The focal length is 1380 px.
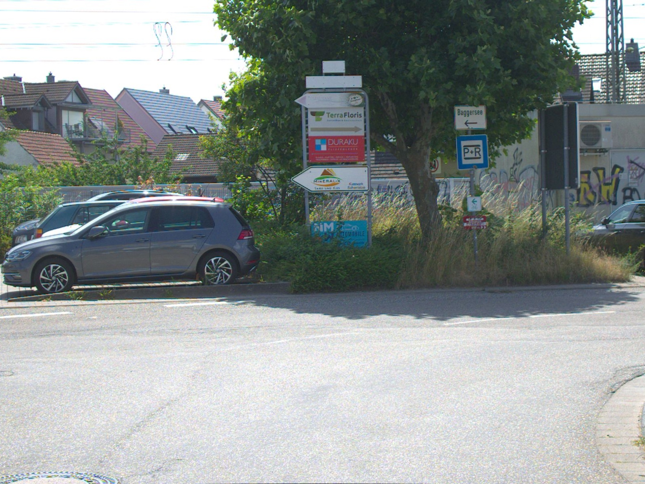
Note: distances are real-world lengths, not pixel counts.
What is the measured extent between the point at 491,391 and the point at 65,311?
10131 mm

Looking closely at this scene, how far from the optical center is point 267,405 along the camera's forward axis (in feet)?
35.8

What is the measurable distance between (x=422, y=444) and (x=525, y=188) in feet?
86.0

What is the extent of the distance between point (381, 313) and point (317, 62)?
233 inches

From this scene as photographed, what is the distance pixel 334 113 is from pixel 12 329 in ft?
25.6

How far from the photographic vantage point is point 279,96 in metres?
25.7

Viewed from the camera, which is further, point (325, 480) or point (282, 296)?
point (282, 296)

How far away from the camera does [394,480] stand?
7907 mm

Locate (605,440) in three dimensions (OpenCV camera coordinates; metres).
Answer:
(1.92, 1.34, 9.39)

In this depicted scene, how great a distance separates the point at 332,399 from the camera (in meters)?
11.2

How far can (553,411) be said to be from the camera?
10.7 m

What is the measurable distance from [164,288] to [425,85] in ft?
20.0

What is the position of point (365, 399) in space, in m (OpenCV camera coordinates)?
(0.35, 1.26, 11.20)

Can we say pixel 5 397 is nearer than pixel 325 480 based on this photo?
No

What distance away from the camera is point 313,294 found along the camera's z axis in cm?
2239

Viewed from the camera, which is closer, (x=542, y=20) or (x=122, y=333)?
(x=122, y=333)

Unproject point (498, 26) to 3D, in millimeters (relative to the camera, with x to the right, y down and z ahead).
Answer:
(2918, -3556, 22976)

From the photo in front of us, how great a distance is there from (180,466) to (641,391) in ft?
16.6

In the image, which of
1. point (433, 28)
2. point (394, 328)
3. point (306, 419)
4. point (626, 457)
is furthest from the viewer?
point (433, 28)

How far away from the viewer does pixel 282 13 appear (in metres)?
24.3

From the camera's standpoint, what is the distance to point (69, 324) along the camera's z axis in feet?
61.6

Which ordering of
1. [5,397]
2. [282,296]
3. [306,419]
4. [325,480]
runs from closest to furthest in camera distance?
[325,480]
[306,419]
[5,397]
[282,296]

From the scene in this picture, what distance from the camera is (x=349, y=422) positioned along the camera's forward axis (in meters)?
9.90
